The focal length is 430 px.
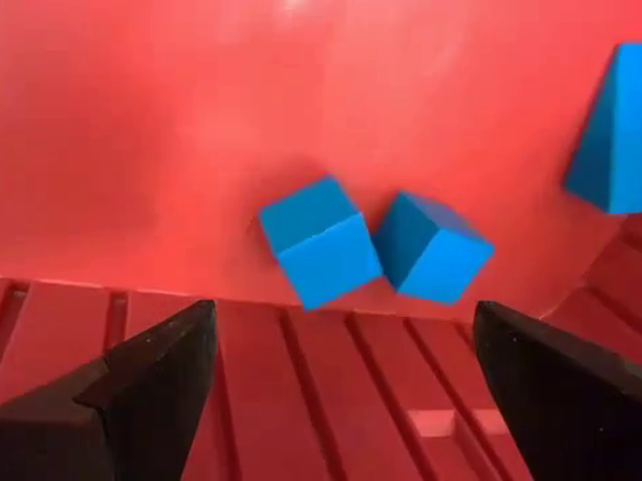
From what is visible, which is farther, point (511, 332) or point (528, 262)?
point (528, 262)

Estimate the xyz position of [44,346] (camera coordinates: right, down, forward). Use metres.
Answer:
(-0.084, 0.032, 0.127)

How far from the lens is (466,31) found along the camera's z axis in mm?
150

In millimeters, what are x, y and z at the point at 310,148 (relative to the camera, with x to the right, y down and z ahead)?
(-4, -33, 156)

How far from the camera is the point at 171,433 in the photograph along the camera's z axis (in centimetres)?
7.8

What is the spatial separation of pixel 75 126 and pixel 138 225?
0.125 feet

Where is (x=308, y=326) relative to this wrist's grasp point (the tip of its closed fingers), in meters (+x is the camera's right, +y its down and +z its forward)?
(-0.012, 0.016, 0.070)

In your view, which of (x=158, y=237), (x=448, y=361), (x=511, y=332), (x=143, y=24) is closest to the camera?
(x=511, y=332)

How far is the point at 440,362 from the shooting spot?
0.188 metres

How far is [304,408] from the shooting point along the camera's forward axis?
14.3cm

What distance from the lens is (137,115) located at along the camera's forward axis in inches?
5.20

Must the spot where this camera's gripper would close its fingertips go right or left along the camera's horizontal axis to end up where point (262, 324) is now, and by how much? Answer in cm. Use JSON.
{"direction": "left", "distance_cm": 3.0}

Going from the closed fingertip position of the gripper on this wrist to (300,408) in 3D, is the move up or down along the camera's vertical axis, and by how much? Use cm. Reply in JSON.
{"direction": "down", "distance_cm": 3.5}

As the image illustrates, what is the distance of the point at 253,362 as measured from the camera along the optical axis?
5.98 inches

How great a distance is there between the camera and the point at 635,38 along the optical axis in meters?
0.172

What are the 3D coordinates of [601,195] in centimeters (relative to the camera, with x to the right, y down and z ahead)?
(11.7, -1.9, 18.4)

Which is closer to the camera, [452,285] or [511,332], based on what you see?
[511,332]

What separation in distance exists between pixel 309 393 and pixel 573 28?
0.164 meters

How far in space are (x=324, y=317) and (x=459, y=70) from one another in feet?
0.365

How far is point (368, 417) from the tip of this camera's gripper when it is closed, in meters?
0.057

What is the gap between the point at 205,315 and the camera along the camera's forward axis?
96mm

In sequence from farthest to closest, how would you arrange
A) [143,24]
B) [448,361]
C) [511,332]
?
1. [448,361]
2. [143,24]
3. [511,332]

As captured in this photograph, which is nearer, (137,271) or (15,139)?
(15,139)

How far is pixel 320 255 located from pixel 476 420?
0.090 metres

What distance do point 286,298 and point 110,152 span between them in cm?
9.1

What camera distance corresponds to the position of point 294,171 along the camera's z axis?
158 mm

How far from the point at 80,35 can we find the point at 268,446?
5.03 inches
